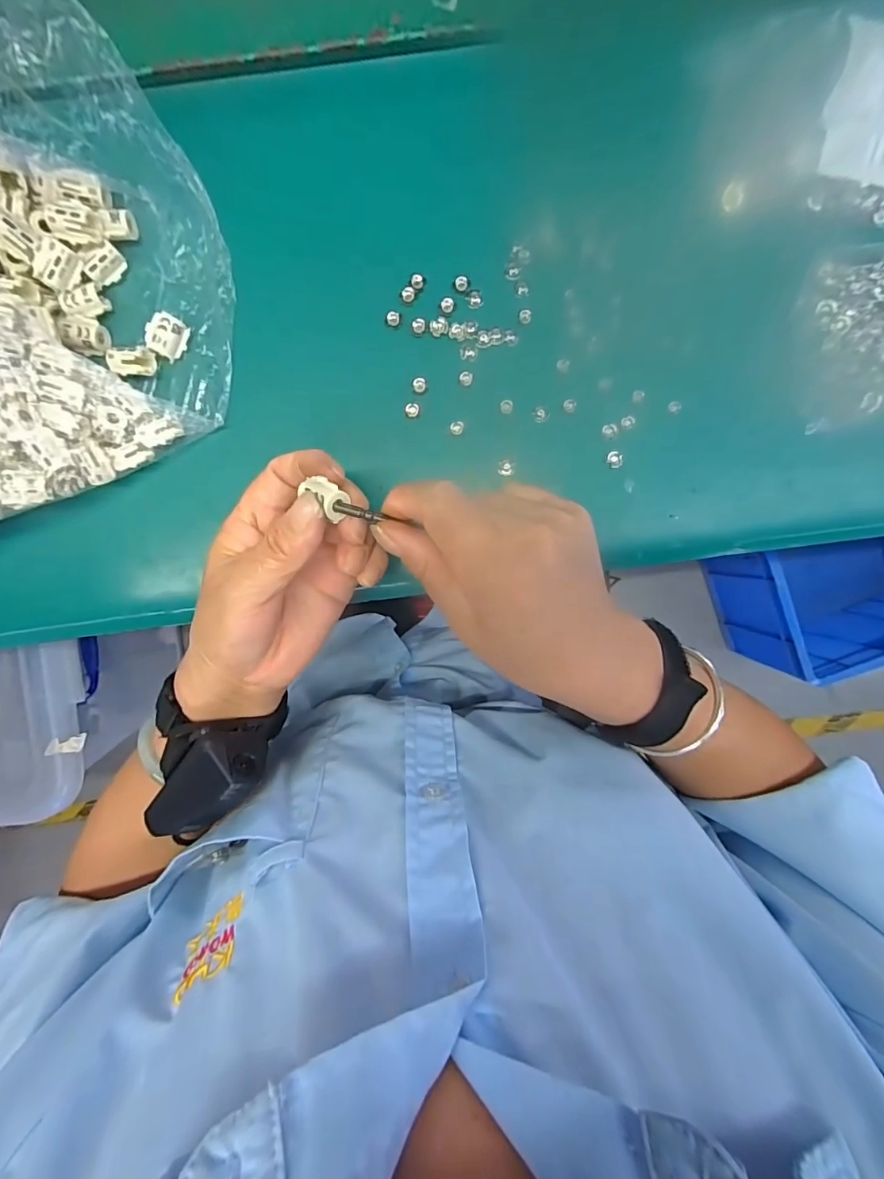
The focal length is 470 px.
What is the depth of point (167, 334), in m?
0.262
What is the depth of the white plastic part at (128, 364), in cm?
26.7
